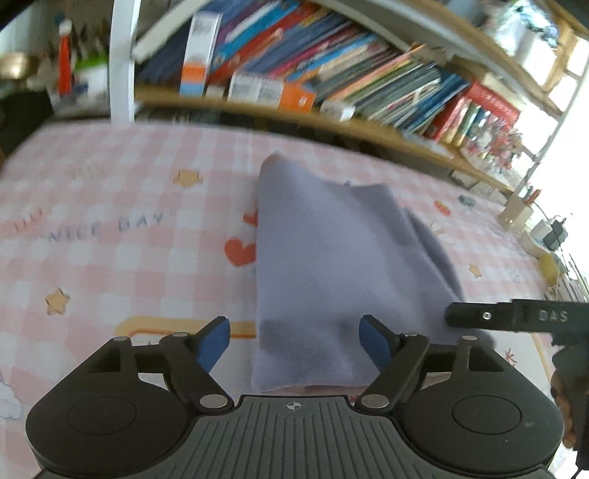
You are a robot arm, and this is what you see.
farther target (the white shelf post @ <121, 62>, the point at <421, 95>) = point at <421, 95>
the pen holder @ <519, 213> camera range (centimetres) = 46.0
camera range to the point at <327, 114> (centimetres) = 44.2
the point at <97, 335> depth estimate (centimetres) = 15.8
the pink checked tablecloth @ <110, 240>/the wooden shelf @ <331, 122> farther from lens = wooden shelf
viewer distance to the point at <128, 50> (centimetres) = 27.0
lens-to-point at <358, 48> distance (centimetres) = 38.5
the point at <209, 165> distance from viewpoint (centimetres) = 32.4
